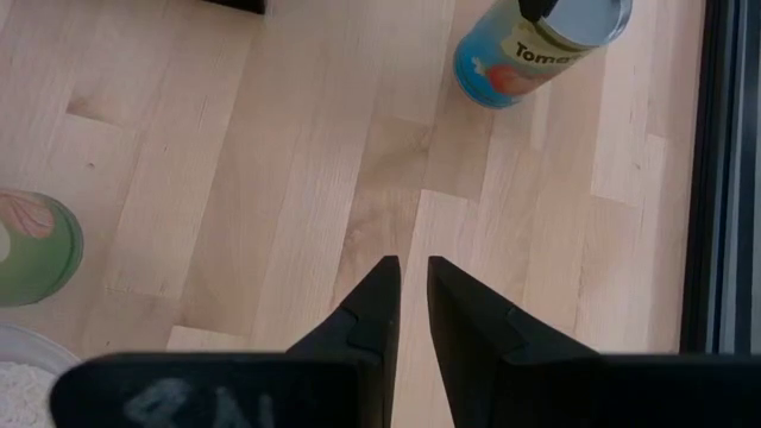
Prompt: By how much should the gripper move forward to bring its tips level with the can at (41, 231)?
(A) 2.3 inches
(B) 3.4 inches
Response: (B)

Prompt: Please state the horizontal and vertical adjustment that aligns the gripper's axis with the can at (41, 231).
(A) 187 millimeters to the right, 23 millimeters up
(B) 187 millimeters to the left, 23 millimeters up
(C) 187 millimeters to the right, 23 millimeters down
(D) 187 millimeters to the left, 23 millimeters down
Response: (D)

